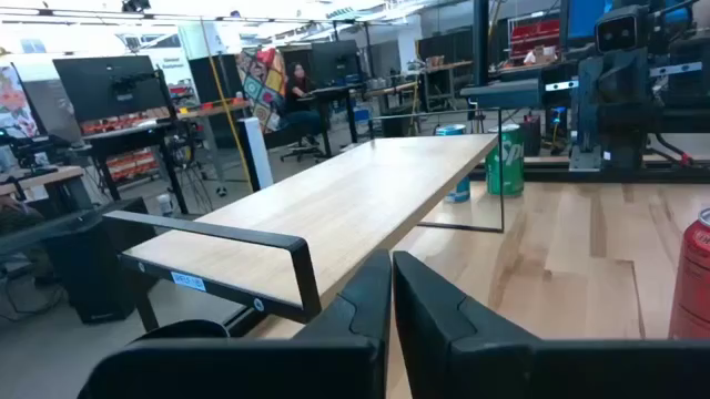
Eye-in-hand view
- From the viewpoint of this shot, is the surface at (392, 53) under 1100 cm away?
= yes
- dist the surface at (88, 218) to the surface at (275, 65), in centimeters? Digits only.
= 316
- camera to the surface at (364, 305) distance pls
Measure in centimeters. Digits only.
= 7
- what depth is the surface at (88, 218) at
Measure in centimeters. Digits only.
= 210
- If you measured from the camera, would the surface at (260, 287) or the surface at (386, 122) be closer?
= surface at (260, 287)
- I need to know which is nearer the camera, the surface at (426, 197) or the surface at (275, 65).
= surface at (426, 197)
